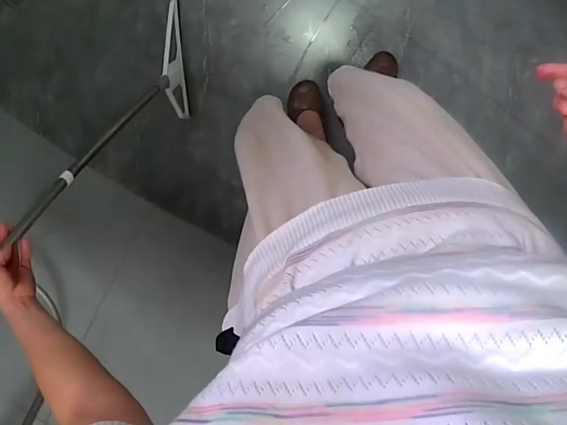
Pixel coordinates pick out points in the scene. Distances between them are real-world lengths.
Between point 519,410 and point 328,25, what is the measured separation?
1054 mm

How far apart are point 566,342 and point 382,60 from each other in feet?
3.30

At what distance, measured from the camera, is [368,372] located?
0.599 ft

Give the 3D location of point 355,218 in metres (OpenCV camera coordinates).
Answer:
(0.060, 0.006, 0.354)

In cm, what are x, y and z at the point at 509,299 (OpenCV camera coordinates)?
(10.6, 4.5, 18.0)

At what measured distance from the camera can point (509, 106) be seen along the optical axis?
1077mm

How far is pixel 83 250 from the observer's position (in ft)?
2.87

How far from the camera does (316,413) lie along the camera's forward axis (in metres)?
0.18

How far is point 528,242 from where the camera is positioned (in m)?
0.31

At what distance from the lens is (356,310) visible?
200 mm

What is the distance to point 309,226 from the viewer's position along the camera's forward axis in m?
0.38

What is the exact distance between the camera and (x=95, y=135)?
44.99 inches

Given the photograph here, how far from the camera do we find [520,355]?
0.537ft

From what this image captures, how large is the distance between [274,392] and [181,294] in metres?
0.69

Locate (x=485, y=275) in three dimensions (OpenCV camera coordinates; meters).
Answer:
(0.101, 0.034, 0.198)

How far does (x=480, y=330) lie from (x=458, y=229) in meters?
0.15
